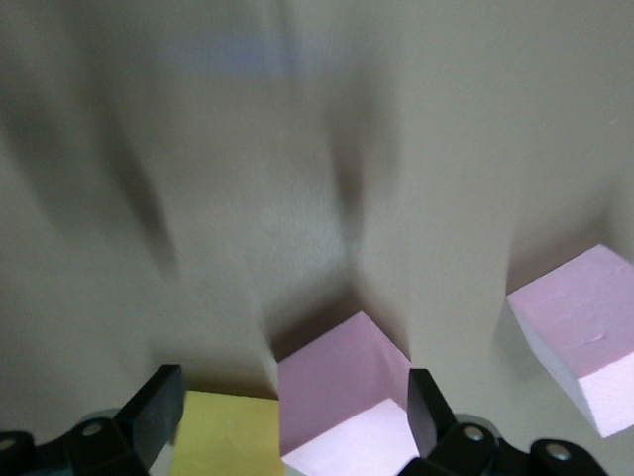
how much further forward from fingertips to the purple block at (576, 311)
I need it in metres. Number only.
0.038

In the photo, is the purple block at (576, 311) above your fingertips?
yes

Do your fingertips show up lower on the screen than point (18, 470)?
no

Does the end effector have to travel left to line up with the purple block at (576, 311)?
no

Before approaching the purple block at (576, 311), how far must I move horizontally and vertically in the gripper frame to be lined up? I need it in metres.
right by 0.145, then up by 0.022

